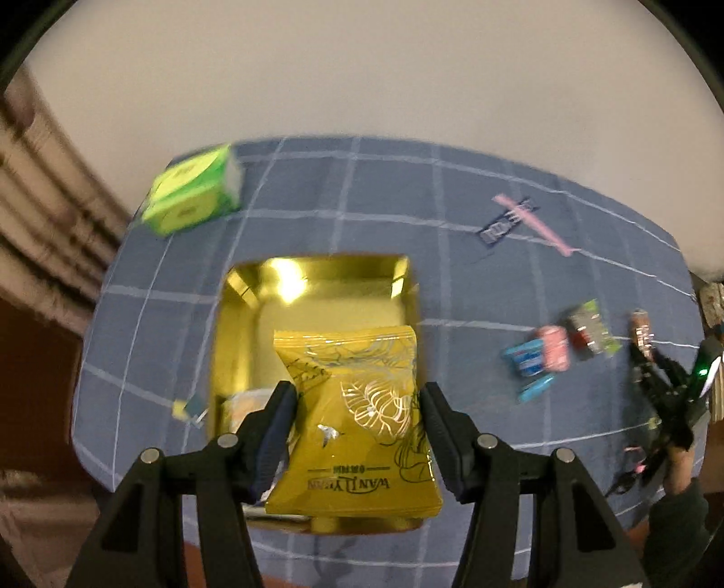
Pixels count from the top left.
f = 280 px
**Question:** The spot at pixel (203, 118) vs the spot at pixel (267, 345): is the first one nearer the camera? (yes/no)
**Answer:** No

**Question:** Where along the depth axis is the spot at pixel (588, 322), counting from the camera? Measure in millimeters.
**Answer:** 237mm

**Question:** From where the camera stands, is the spot at pixel (197, 152) or the spot at pixel (244, 464) closer?
**Answer:** The spot at pixel (244, 464)

**Question:** Which is nearer to the camera, would you say: the spot at pixel (476, 333) or the spot at pixel (310, 406)?
**Answer:** The spot at pixel (310, 406)

**Question:** Next, the distance between the spot at pixel (197, 152) and the spot at pixel (244, 464). Measure in millimeters.
**Answer:** 581mm

